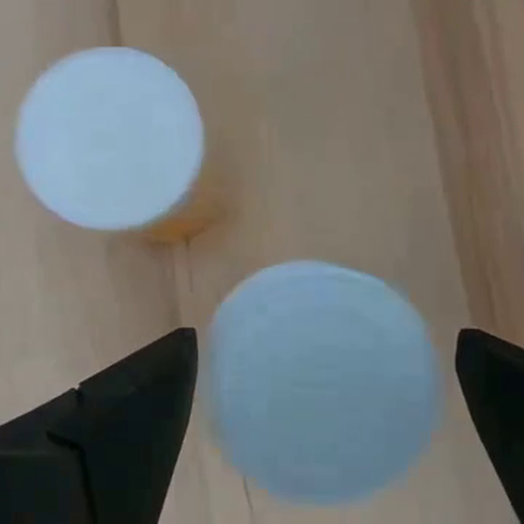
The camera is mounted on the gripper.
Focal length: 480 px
(1) What's the grasp width for the white cap at (108, 125)? Report lengths in mm. Leave out the unit.
Solution: 45
(2) Give me the depth of the white cap at (108, 125). Report lengths in mm. Leave out the unit.
Solution: 114
